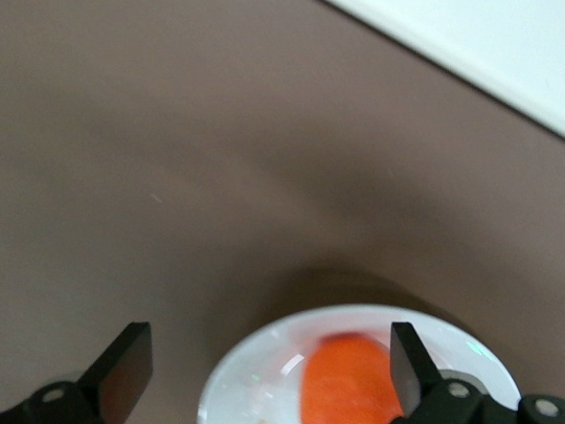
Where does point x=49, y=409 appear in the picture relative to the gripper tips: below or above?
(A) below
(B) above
A
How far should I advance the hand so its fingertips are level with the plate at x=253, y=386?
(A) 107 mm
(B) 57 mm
A
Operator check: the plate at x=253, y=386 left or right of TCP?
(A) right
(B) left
B
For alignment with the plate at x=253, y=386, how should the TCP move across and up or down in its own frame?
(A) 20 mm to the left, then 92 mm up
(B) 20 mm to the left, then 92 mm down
B
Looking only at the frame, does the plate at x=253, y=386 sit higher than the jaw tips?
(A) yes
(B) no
B
